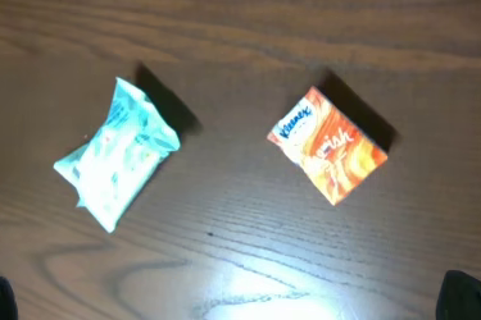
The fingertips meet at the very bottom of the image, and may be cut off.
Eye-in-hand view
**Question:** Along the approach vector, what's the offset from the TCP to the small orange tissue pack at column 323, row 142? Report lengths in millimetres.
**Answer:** 201 millimetres

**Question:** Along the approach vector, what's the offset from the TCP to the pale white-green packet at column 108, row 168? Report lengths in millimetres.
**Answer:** 259 millimetres

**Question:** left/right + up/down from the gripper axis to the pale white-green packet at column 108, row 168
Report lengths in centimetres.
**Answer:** 10.0 centimetres left, then 8.9 centimetres down

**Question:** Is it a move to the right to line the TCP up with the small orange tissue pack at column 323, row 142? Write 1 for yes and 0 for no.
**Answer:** 1

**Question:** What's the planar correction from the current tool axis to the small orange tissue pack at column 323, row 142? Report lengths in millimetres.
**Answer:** 72 millimetres right, then 40 millimetres down

